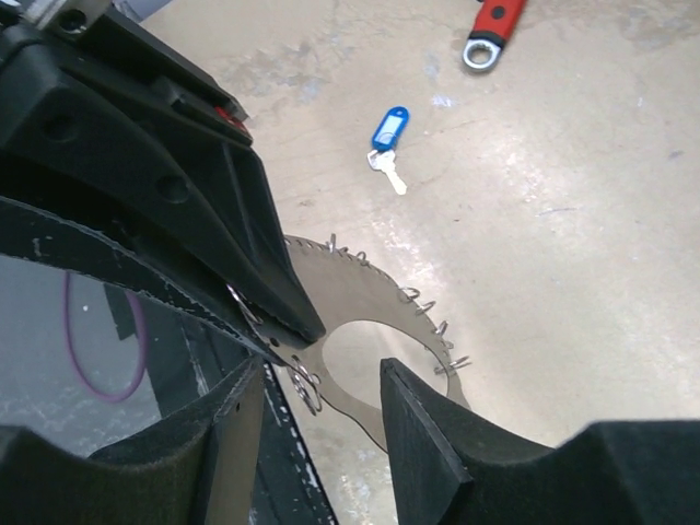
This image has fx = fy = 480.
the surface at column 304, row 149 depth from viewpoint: 18 in
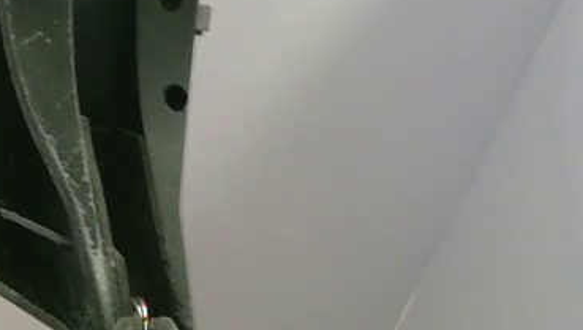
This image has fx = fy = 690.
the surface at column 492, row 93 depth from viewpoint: 39 in
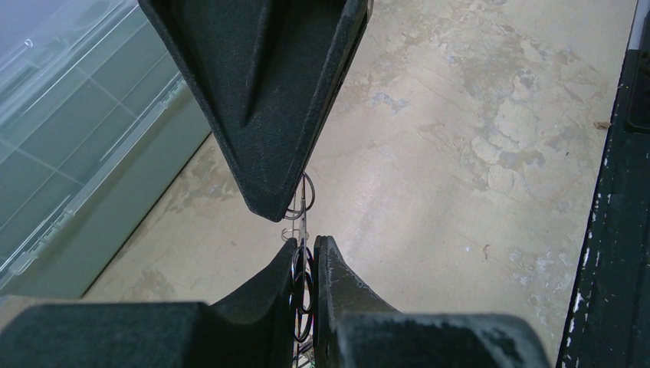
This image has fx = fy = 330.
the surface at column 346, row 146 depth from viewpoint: 18 in
